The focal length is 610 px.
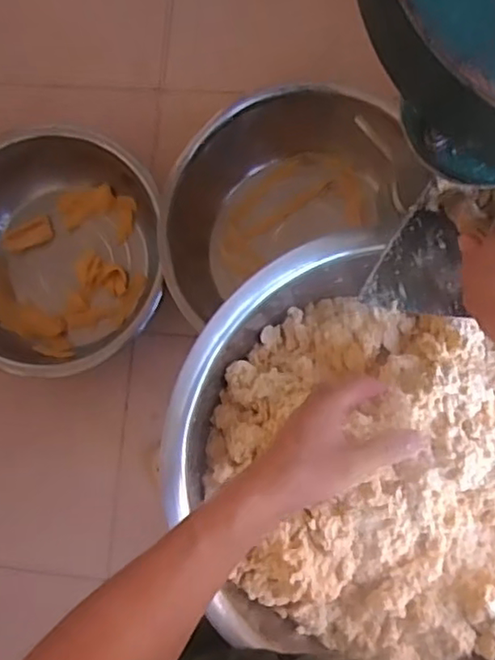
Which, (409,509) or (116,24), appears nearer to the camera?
(409,509)

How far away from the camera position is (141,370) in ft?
4.779

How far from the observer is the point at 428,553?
0.593 m

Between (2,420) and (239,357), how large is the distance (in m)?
1.117

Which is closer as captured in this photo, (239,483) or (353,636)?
(239,483)

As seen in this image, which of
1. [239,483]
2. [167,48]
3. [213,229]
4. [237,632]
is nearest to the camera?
[239,483]

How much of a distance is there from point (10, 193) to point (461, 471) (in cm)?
120.6

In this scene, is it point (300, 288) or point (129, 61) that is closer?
point (300, 288)

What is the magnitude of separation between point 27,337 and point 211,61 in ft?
2.641

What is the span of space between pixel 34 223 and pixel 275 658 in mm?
1191

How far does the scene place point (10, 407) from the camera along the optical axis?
1.540m

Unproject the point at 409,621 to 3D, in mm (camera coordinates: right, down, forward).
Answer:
(160, 288, 593)

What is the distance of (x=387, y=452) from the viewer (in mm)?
439

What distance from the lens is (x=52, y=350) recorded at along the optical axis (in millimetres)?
1428

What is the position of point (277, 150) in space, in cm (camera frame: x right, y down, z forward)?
(6.3, -38.1, 136.1)

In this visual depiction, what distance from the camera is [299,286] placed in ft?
2.139

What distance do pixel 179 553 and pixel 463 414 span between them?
294 mm

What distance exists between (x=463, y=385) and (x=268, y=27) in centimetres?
124.0

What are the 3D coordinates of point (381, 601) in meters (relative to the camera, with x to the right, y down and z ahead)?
(0.130, 0.263, 0.581)

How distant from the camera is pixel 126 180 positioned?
1453 millimetres

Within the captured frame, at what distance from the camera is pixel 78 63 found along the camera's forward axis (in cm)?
158.9

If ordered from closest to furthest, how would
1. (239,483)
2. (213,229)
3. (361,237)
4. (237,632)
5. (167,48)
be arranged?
(239,483) < (237,632) < (361,237) < (213,229) < (167,48)

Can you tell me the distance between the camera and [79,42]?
1591 millimetres
